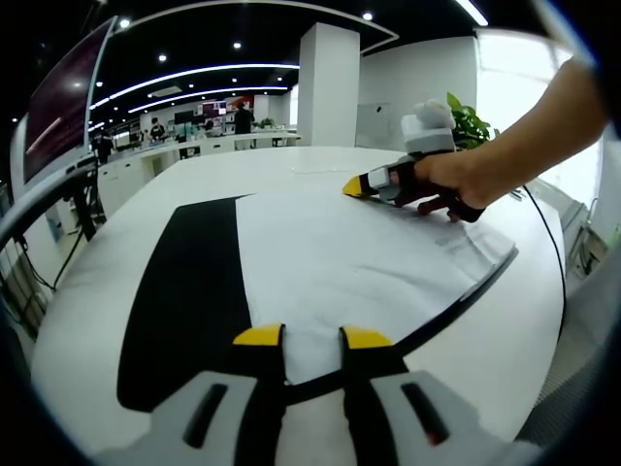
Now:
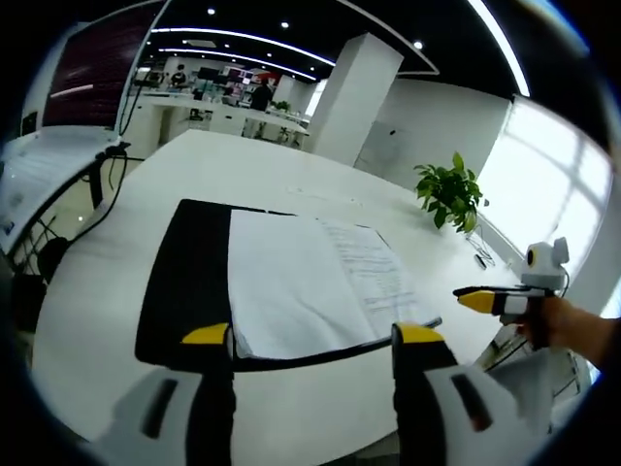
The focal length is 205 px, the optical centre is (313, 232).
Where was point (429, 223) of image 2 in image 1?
hidden
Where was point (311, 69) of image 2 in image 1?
[279, 79]
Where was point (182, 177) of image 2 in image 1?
[176, 192]
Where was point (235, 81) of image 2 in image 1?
[212, 116]
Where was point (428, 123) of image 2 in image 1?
[408, 88]
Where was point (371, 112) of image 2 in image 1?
[351, 96]
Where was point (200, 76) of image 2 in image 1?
[177, 122]
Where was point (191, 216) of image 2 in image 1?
[188, 219]
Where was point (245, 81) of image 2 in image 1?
[221, 111]
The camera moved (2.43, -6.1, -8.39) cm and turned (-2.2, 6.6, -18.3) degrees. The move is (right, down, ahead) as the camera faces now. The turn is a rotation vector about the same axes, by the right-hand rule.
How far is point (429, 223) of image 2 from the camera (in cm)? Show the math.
Same point in image 1: hidden, so can't triangulate
Depth by eye: about 88.7 cm
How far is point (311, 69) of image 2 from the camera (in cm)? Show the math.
Same point in image 1: (279, 79)
Lens distortion: too large to triangulate
Depth by eye: about 508.2 cm
